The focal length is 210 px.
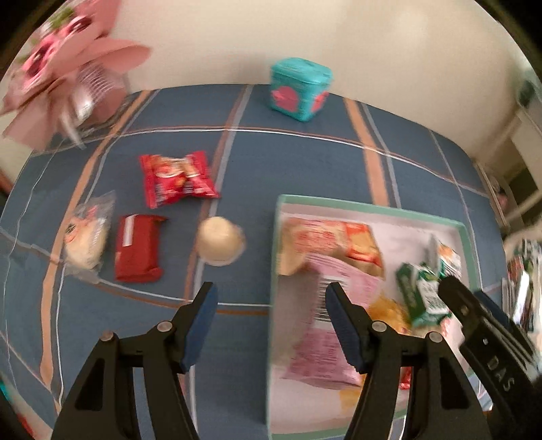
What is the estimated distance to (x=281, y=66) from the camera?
8.79 inches

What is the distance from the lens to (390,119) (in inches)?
13.17

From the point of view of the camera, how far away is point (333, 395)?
0.148 meters

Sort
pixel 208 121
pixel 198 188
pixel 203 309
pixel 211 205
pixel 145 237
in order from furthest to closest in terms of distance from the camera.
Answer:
pixel 208 121 → pixel 211 205 → pixel 198 188 → pixel 145 237 → pixel 203 309

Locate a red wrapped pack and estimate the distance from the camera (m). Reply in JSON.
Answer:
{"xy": [176, 177], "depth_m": 0.185}

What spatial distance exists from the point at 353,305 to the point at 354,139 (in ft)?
0.908

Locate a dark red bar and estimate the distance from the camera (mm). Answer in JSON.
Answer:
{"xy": [137, 247], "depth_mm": 168}

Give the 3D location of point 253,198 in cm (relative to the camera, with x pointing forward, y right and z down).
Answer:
(22.3, -1.8, -3.8)

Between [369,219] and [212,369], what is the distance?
0.225 m

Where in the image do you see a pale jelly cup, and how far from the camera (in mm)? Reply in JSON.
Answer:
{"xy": [220, 242], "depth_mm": 171}

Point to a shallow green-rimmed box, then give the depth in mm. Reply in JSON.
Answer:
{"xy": [372, 209], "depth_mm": 206}

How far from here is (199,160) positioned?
0.220 m

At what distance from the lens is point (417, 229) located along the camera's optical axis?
229 millimetres

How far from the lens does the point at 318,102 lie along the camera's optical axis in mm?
271

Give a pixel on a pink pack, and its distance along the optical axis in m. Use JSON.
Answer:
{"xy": [325, 342], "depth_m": 0.124}

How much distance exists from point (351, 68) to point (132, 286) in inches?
19.01

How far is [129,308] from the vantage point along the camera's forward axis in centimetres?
16.5

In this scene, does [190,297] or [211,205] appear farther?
[211,205]

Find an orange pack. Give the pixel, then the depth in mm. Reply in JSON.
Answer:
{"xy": [332, 243], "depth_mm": 167}

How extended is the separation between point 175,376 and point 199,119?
32.1 centimetres

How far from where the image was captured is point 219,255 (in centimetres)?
18.6

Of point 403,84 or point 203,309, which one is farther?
point 403,84

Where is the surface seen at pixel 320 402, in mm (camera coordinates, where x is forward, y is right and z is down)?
(145, 48, 162)
